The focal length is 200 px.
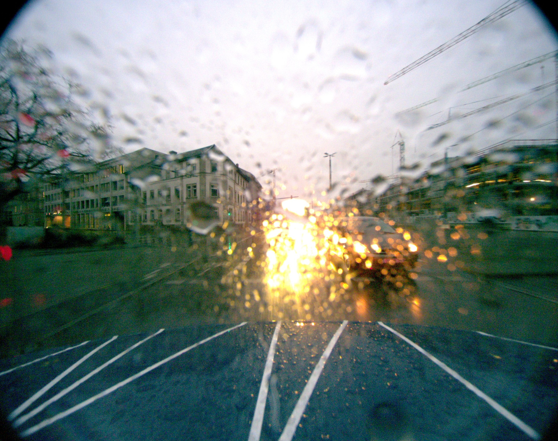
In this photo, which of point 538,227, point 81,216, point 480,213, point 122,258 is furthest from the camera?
point 81,216

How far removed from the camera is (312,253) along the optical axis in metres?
9.37

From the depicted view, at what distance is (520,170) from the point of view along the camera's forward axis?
138 feet

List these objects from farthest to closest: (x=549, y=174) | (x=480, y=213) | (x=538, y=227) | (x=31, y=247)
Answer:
(x=549, y=174) → (x=480, y=213) → (x=538, y=227) → (x=31, y=247)

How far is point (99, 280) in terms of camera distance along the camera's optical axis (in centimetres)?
592

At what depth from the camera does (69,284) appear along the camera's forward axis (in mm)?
5473

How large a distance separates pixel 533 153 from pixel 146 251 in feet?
234

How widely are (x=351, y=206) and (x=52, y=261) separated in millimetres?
31615

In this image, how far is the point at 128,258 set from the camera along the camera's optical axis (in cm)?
899

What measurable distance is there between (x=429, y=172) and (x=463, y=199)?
14.1 meters

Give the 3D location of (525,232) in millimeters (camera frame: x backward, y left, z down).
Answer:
(-28240, -35354, 1339)

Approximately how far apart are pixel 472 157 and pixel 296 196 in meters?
47.4

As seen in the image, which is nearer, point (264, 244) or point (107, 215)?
point (264, 244)

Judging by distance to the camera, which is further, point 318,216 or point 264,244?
point 318,216

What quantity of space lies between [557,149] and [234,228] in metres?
66.1

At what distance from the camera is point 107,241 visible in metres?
13.1

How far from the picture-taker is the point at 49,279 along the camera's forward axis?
590 cm

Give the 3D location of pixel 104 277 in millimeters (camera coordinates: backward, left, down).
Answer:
(-6134, 5491, 1722)

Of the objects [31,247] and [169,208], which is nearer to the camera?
[31,247]

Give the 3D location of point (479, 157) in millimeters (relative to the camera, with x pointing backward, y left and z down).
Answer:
(-45873, -46721, -15296)

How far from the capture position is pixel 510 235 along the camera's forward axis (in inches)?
1193

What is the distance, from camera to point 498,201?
4204 centimetres

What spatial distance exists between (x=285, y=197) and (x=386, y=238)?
92.9 feet
